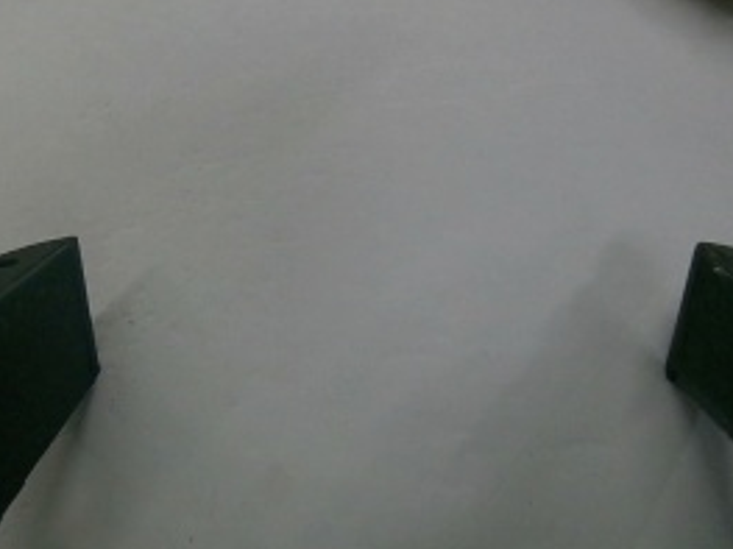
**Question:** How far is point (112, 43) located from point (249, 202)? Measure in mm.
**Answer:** around 49 millimeters

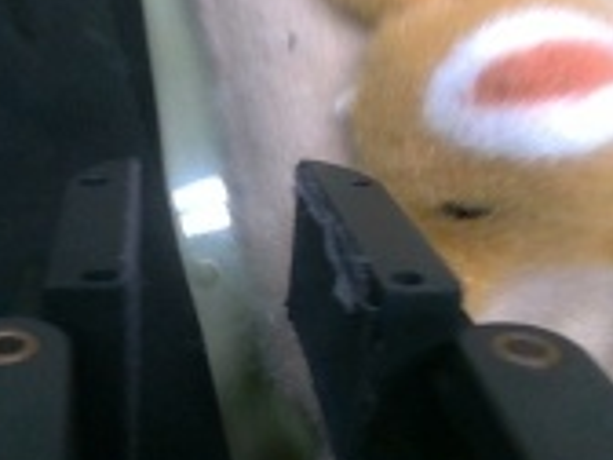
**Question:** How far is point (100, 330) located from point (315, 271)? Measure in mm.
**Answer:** around 33 millimeters

